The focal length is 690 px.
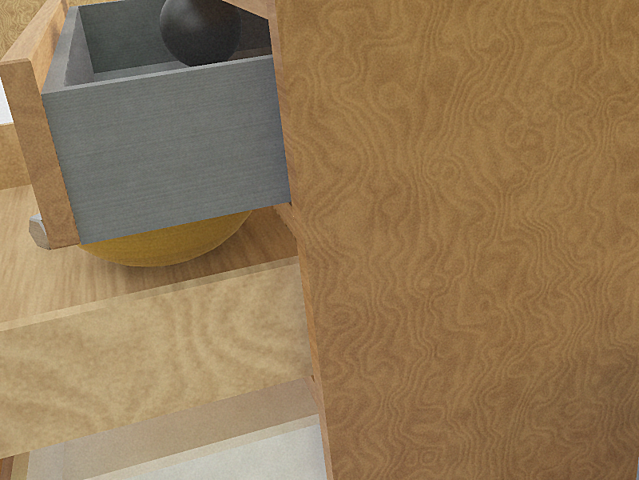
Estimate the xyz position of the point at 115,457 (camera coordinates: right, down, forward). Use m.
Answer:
(-0.133, 0.141, 0.451)

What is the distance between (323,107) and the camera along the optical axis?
0.276 m

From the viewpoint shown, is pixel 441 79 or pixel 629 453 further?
pixel 629 453

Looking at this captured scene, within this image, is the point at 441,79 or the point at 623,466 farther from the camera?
the point at 623,466

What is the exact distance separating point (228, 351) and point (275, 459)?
0.074m

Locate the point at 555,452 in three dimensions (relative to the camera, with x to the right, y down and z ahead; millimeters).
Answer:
(134, 120, 393)

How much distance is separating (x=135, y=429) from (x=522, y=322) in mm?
275

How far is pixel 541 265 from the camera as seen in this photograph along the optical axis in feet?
1.112

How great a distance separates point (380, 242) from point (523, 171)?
74 millimetres

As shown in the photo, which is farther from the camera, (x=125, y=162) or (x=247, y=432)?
(x=247, y=432)

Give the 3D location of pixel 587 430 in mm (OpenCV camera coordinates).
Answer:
(153, 108, 394)

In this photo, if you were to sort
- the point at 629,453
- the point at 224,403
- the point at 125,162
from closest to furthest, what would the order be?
the point at 125,162 → the point at 629,453 → the point at 224,403

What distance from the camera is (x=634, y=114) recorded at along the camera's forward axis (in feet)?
1.054

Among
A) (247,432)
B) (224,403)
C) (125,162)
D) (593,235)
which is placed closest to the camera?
(125,162)

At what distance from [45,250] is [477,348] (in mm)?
345

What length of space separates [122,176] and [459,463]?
0.232 m

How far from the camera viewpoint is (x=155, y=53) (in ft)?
2.197

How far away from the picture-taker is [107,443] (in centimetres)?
46.4

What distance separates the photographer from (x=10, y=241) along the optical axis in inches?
21.75

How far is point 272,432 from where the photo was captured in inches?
14.35

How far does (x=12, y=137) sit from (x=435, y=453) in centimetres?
50.6

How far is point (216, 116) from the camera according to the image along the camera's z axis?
0.289 m

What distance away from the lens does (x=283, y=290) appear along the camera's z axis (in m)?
0.330
